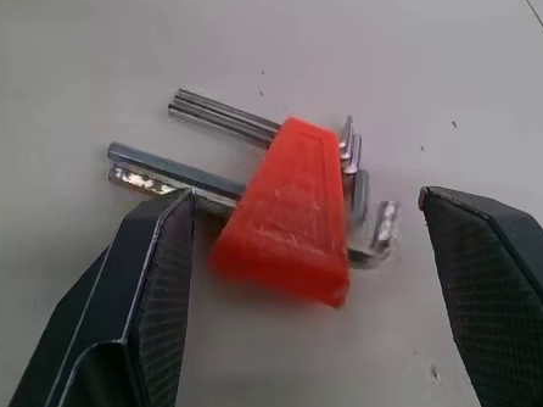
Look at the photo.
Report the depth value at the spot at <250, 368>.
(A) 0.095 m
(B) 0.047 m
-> (A) 0.095 m
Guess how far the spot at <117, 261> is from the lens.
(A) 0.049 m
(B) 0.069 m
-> (B) 0.069 m
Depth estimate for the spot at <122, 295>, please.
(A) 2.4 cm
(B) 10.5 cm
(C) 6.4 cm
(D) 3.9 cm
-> (C) 6.4 cm
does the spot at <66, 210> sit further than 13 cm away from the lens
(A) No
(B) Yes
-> (A) No
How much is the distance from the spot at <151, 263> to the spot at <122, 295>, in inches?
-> 0.3 in
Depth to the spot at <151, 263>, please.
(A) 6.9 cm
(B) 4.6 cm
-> (A) 6.9 cm
